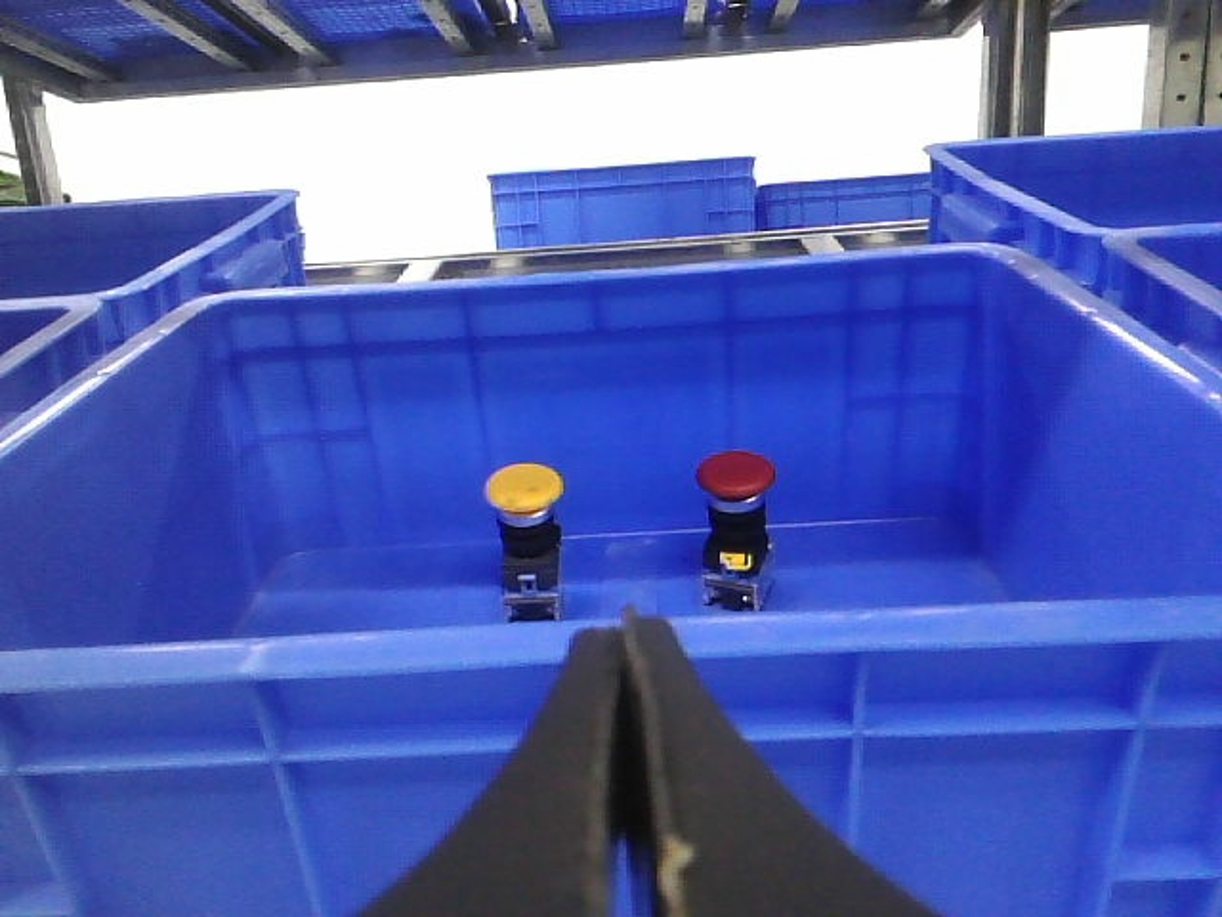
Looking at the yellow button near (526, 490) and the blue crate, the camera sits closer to the blue crate.
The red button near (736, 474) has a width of 0.038 metres.
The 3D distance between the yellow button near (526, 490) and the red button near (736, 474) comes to 0.104 metres.
